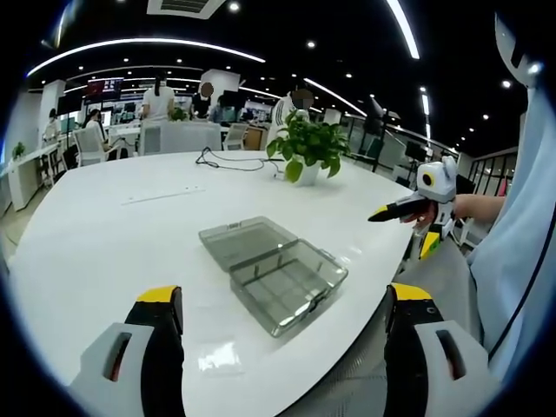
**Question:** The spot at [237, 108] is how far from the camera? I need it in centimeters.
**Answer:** about 330.8 cm

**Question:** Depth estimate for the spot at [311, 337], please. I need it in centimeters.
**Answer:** about 20.7 cm

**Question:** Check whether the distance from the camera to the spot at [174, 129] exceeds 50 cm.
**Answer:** yep

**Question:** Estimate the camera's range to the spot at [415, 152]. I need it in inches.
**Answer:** about 149.4 in

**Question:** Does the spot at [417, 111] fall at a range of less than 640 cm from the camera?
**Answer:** yep

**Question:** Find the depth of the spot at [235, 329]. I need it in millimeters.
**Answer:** about 198 mm

